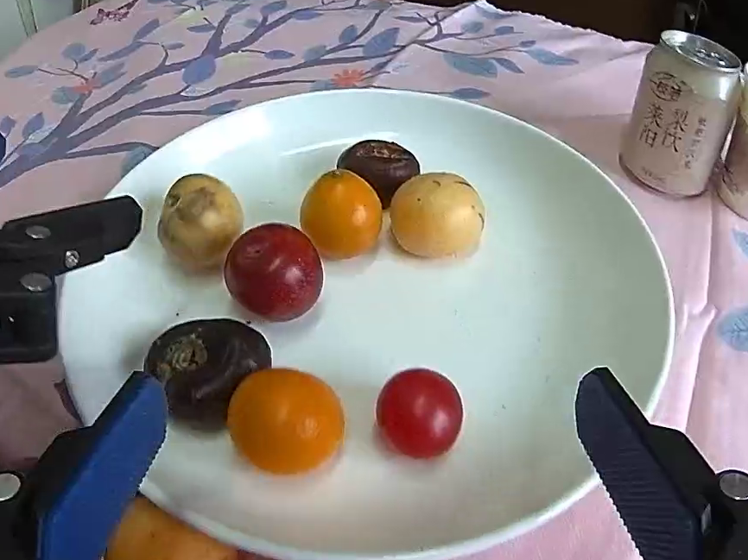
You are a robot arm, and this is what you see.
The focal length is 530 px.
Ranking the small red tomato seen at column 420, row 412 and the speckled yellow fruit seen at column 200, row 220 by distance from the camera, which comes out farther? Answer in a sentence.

In terms of distance to the camera, between the small red tomato seen at column 420, row 412 and the speckled yellow fruit seen at column 200, row 220 the larger belongs to the speckled yellow fruit.

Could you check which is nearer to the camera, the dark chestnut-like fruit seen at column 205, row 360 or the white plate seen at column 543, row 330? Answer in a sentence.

Of the white plate seen at column 543, row 330 and the dark chestnut-like fruit seen at column 205, row 360, the one nearer the lens is the dark chestnut-like fruit.

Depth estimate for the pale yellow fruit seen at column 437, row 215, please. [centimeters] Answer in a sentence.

The pale yellow fruit seen at column 437, row 215 has a depth from the camera of 23.4 cm.

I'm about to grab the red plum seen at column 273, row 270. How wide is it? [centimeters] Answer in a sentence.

The real-world width of the red plum seen at column 273, row 270 is close to 3.9 cm.

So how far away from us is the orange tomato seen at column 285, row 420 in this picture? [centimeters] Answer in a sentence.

The orange tomato seen at column 285, row 420 has a depth from the camera of 15.1 cm.

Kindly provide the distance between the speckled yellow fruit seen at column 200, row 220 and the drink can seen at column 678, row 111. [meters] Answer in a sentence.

Between the speckled yellow fruit seen at column 200, row 220 and the drink can seen at column 678, row 111, the distance is 0.260 m.

